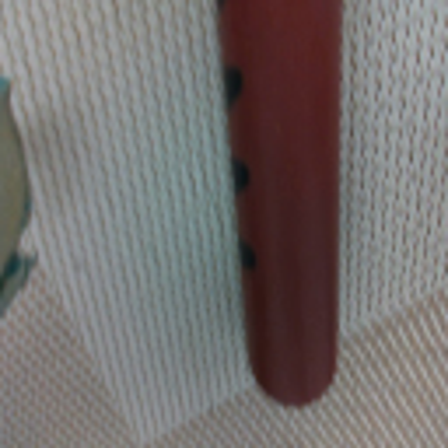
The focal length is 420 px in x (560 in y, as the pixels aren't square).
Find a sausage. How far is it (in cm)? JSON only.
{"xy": [285, 194], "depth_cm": 7.0}
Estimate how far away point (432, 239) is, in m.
0.097
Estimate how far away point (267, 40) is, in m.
0.061
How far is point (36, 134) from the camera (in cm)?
8.8
